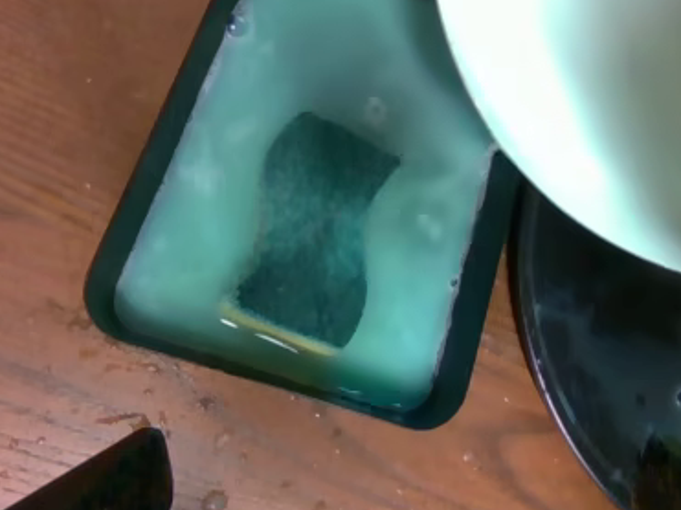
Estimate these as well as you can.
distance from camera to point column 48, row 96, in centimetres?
32.2
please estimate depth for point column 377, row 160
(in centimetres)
34.4
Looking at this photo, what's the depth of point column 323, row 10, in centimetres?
35.5
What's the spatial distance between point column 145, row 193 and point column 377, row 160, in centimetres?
12.6
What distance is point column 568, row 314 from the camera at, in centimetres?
35.4
